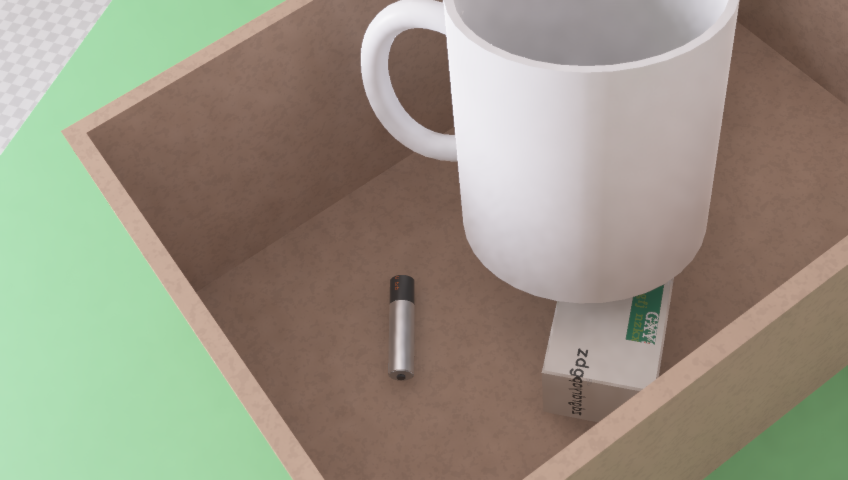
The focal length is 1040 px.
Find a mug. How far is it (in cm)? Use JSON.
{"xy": [571, 136], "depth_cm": 31.3}
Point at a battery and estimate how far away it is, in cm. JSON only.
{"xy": [401, 328], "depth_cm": 42.3}
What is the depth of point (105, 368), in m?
0.444
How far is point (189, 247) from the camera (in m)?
0.432
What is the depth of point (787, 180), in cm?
45.2
